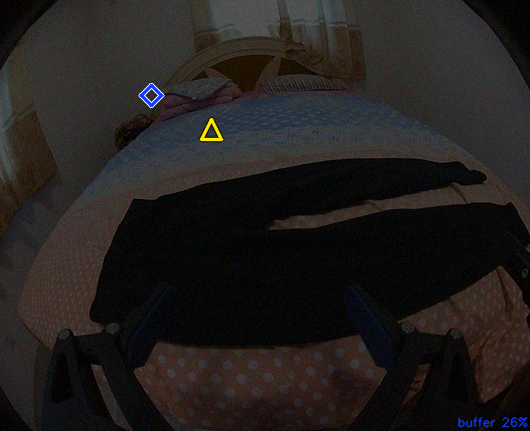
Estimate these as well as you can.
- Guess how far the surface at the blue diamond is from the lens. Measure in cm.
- Roughly 146.7 centimeters from the viewpoint.
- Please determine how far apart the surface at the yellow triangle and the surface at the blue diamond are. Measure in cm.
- I get 143.3 centimeters.
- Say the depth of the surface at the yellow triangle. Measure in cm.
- Looks like 71.6 centimeters.
